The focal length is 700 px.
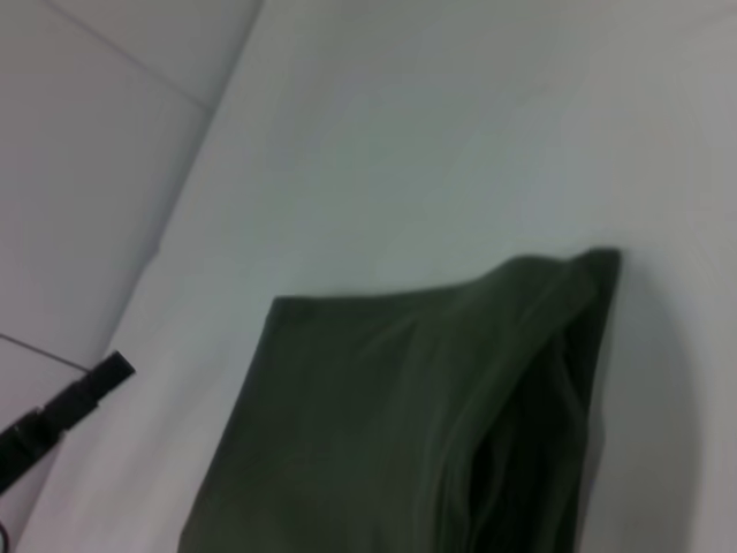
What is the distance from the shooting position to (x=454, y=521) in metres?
0.236

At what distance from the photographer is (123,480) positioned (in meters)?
0.617

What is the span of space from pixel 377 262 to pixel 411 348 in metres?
0.091

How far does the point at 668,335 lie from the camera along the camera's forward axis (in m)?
0.275

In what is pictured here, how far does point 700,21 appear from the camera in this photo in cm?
34.6

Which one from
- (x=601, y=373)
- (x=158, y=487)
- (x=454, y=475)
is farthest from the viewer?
(x=158, y=487)

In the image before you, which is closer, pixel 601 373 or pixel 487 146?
pixel 601 373

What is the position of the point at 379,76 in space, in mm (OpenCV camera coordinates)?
(4, -175, 605)

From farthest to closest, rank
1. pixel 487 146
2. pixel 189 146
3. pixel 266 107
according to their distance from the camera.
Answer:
pixel 189 146 → pixel 266 107 → pixel 487 146

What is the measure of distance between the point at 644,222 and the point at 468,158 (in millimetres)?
152

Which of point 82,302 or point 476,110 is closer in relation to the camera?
point 476,110

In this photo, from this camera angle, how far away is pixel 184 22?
96.9 cm

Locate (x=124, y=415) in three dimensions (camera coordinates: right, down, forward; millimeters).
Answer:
(-245, 133, 690)

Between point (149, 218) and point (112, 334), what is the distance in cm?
15.7

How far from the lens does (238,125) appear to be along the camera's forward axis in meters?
0.860

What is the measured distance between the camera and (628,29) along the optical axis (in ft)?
1.263

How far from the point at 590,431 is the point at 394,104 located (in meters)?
0.349

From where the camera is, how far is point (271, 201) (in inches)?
26.20

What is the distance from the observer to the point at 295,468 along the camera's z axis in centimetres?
41.6

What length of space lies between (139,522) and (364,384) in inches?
10.41

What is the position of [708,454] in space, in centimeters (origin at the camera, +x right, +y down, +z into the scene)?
(11.4, 6.0, 24.2)

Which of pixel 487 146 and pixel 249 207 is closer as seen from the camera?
pixel 487 146

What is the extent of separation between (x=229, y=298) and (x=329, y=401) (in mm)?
240
